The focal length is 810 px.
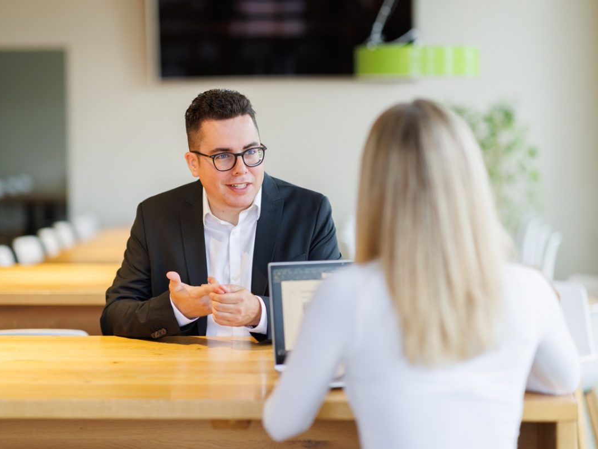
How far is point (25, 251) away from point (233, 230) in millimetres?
2713

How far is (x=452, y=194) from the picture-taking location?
1.50 m

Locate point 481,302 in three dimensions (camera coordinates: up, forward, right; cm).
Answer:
(-14, 150, 34)

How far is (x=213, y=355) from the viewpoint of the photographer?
222 cm

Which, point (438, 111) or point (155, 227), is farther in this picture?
point (155, 227)

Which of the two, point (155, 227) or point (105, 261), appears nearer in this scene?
point (155, 227)

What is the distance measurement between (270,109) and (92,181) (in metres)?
1.89

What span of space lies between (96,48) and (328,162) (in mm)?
2526

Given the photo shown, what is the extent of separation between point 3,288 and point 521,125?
5355 mm

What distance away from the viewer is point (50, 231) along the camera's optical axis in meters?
6.31

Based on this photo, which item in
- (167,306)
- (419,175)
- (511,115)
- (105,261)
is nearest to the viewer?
(419,175)

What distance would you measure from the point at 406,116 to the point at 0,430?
4.69ft

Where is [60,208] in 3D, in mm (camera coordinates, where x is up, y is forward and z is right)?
(156, 8059, -2378)

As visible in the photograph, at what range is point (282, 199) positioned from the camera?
2.71 metres

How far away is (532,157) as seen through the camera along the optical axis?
24.7 ft

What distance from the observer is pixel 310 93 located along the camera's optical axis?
25.7 feet

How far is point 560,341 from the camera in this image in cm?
168

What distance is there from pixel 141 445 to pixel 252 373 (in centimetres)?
42

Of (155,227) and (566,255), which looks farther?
(566,255)

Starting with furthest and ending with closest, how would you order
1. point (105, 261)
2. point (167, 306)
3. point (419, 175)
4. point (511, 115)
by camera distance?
point (511, 115) > point (105, 261) > point (167, 306) > point (419, 175)

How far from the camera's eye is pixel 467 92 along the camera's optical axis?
7815mm

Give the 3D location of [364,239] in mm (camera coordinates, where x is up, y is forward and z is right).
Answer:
(-28, 1557, 125)

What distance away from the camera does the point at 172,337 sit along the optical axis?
2478 millimetres
